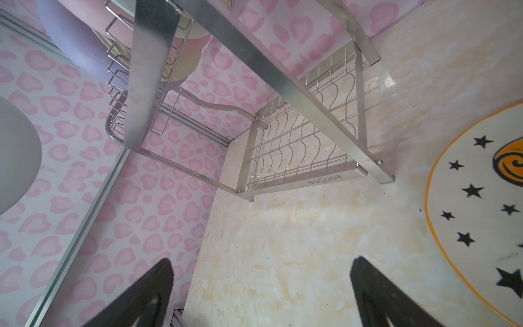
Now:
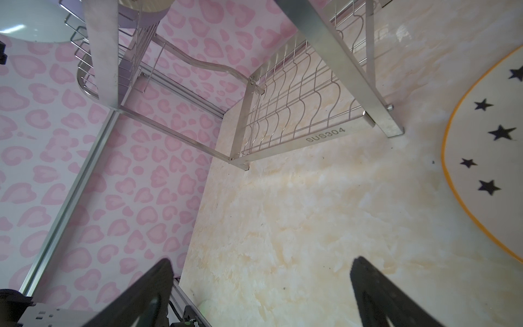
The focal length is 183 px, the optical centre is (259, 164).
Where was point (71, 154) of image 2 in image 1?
[86, 185]
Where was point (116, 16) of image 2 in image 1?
[154, 93]
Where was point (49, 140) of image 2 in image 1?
[67, 172]
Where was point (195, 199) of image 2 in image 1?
[200, 226]
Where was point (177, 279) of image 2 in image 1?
[180, 310]
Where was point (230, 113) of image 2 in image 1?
[235, 142]
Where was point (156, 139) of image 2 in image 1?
[165, 168]
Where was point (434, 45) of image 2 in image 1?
[415, 105]
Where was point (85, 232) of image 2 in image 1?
[93, 261]
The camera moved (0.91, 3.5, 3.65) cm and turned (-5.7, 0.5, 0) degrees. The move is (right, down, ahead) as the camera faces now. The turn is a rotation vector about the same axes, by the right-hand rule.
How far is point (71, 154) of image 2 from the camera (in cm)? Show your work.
Match in image 1: (86, 185)
Lens distortion: small
With the camera's turn undone = (86, 185) rotated by (5.7, -0.5, 0) degrees = (84, 167)
Disparity in x = 84 - 71 = 13 px
Pixels from centre = 84 - 259 = -175 px
Depth = (focal length * move right - pixels from centre * move ahead) / disparity = (183 * 0.91 - (-175) * 3.65) / 13 = (166.53 - (-638.75)) / 13 = 805.28 / 13 = 61.9 cm
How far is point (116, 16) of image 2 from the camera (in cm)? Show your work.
Match in image 1: (154, 93)
Lens distortion: small, but non-square pixels can throw off triangulation
Depth: about 18.0 cm
